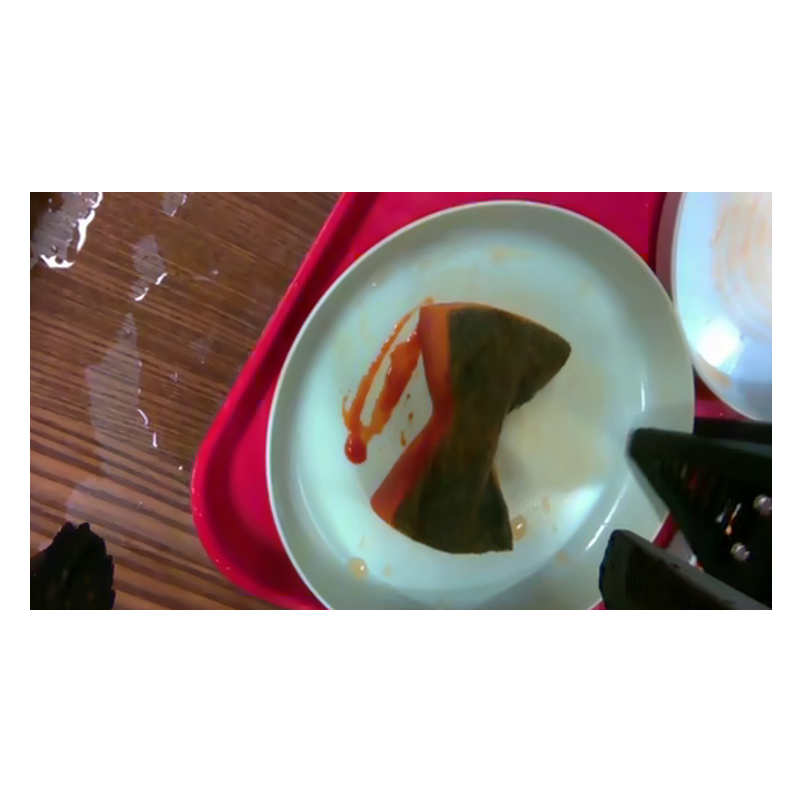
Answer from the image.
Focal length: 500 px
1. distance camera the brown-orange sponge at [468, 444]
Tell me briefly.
Roughly 0.179m.
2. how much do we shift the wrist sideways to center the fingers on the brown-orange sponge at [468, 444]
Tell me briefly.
About 0.041m right, I think.
